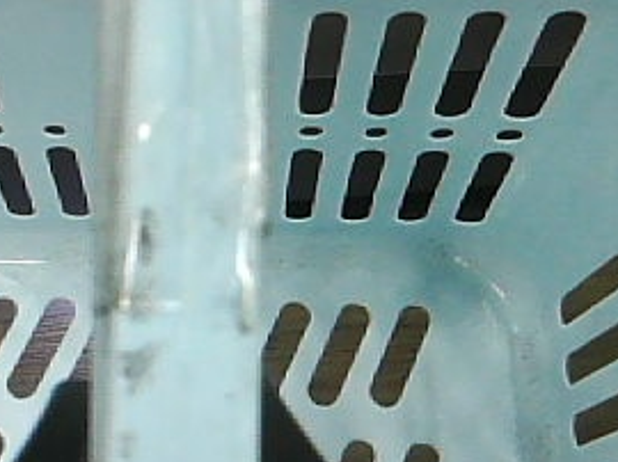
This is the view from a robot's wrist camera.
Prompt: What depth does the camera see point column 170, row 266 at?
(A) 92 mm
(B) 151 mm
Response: (A)

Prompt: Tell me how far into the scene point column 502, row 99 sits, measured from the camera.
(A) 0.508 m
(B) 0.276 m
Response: (B)

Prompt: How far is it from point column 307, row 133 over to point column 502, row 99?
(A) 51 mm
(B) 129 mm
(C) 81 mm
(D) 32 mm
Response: (A)

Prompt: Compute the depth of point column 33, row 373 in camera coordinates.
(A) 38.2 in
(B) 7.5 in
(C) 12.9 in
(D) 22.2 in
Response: (C)

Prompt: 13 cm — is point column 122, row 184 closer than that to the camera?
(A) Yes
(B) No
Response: (A)

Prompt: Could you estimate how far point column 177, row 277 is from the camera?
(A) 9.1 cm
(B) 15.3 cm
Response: (A)

